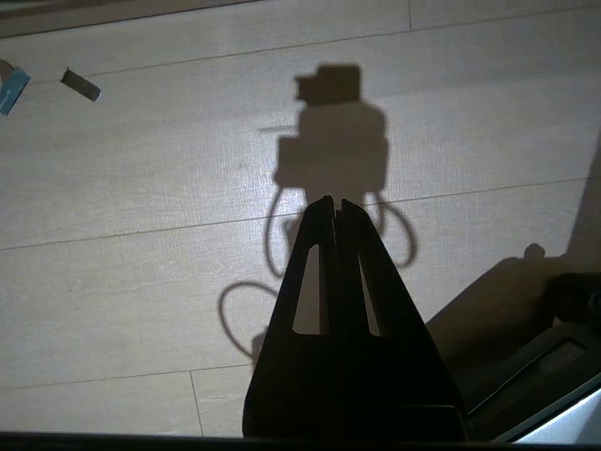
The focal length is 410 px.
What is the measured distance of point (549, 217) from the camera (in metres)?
0.513

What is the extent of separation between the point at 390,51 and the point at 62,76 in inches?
15.42

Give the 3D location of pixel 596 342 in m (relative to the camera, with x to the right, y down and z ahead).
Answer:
(0.228, 0.090, 0.313)

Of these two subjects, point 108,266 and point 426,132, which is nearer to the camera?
point 426,132

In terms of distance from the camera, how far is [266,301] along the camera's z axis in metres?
0.539

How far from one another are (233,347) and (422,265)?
0.894 feet

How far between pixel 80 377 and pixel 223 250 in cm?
27.7

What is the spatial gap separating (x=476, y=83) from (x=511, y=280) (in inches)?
9.85

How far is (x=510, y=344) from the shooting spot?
21.33 inches

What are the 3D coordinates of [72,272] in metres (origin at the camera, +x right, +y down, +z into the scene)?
(-0.300, 0.061, 0.534)

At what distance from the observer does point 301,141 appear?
50.1cm

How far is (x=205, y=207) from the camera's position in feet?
1.694

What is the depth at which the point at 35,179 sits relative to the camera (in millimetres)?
513

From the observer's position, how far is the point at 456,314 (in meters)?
0.537

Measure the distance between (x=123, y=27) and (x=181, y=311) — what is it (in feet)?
1.157

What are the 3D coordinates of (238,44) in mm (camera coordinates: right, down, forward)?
(-72, -212, 481)

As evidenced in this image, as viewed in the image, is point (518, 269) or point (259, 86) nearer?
point (259, 86)

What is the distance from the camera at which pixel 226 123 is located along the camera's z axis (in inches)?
19.60

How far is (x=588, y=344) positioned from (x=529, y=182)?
0.804ft

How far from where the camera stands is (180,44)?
482 mm

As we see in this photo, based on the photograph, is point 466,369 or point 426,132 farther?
point 466,369
